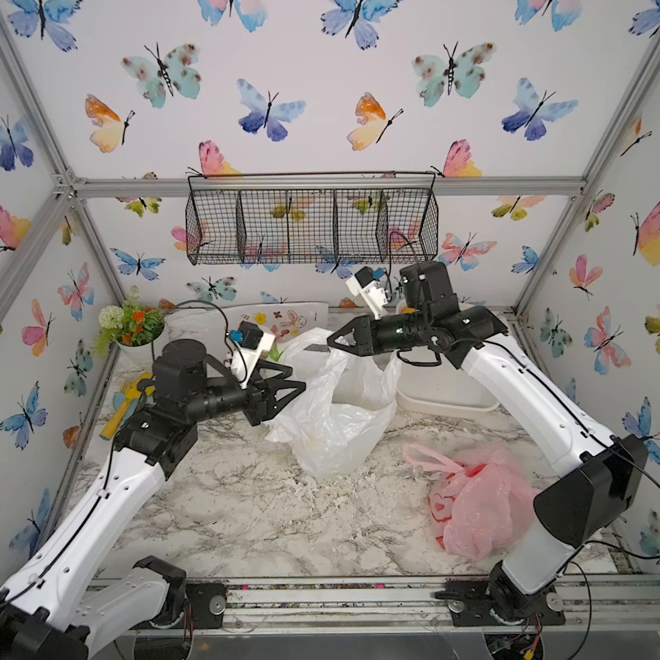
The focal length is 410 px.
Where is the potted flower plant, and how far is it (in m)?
(136, 329), 0.991 m
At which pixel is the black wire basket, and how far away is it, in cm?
(243, 218), 99.8 cm
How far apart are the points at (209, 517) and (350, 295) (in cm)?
54.3
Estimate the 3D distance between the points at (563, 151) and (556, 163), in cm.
2.7
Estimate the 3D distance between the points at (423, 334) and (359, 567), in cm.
49.3
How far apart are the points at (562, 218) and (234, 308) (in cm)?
87.4
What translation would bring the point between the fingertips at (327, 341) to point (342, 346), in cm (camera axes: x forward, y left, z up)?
-2.8, -2.4, -1.0
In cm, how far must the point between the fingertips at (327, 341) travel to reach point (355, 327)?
6.8
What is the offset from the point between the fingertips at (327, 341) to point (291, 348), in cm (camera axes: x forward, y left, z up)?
2.7, 6.5, -1.4
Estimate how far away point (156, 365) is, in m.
0.52
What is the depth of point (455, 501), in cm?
77.0
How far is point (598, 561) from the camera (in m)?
0.81
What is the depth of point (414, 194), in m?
0.95
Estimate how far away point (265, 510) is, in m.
0.87
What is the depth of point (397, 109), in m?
0.85
